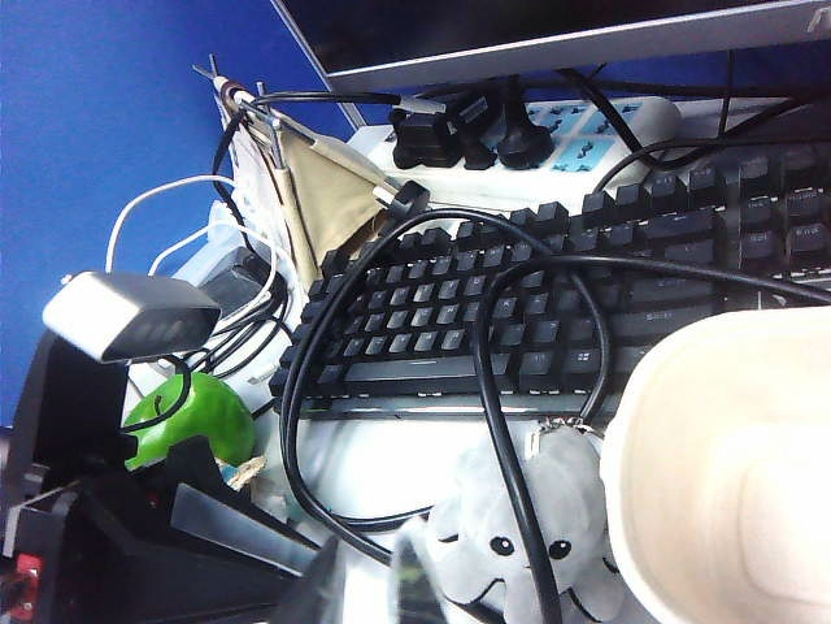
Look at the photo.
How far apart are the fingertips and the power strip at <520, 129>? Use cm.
Around 36.6 centimeters to the power strip at <520, 129>.
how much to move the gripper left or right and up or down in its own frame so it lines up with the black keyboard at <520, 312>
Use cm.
Go 5.8 centimeters right and 9.0 centimeters down.
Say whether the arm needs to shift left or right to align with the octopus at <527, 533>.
Easy: right.
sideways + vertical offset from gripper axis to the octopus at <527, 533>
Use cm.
Shift 4.4 centimeters right and 9.2 centimeters down.
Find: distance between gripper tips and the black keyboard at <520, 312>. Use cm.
About 24.1 centimeters straight-line.
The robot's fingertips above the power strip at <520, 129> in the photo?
No.
